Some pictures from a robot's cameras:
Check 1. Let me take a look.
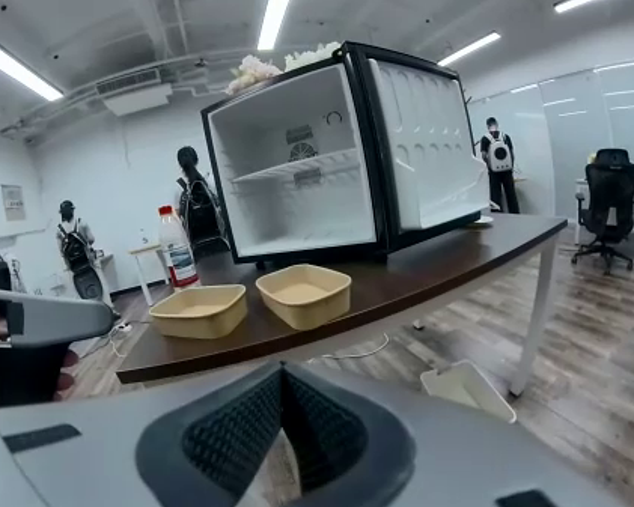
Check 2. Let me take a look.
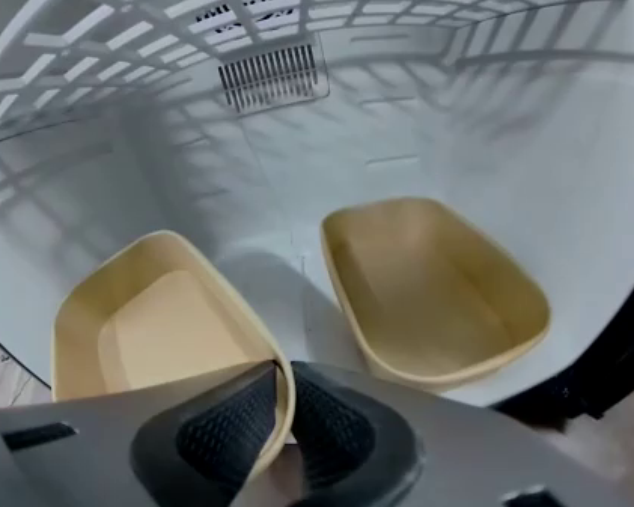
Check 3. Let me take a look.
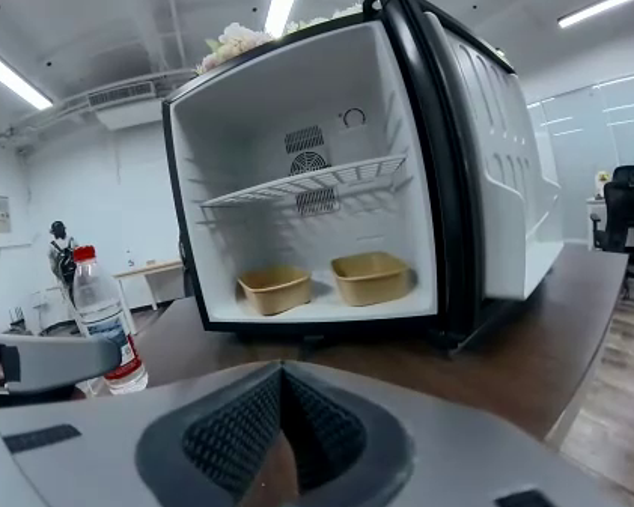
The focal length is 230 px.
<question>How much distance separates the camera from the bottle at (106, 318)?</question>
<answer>About 22.3 cm.</answer>
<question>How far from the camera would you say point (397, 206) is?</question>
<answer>About 47.7 cm.</answer>
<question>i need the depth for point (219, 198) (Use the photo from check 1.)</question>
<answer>About 59.8 cm.</answer>
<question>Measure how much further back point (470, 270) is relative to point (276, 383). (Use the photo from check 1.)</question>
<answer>About 31.0 cm.</answer>
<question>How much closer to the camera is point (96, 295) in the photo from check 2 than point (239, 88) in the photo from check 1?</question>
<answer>37.8 cm.</answer>
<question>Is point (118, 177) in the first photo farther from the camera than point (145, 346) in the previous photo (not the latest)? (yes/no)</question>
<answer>Yes.</answer>
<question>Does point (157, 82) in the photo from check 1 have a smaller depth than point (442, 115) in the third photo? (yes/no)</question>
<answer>No.</answer>
